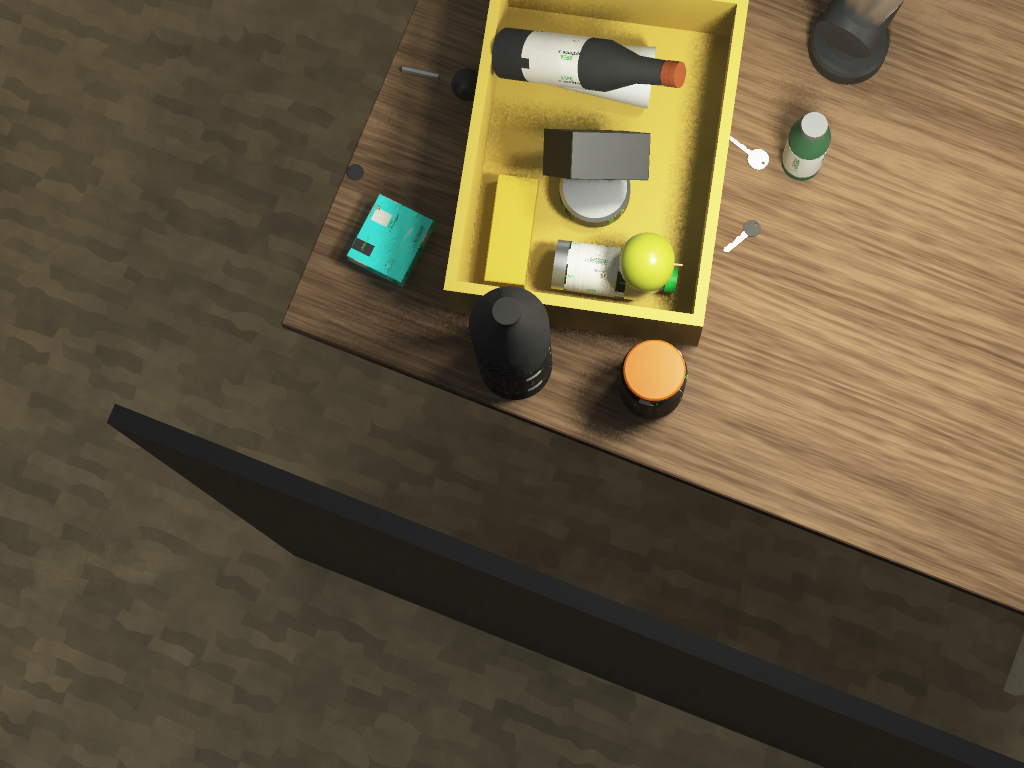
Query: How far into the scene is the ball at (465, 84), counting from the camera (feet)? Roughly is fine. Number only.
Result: 9
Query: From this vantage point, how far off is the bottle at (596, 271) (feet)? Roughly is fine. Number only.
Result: 8
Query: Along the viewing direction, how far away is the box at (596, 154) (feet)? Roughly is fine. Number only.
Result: 8
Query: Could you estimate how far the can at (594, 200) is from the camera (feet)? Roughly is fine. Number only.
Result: 9
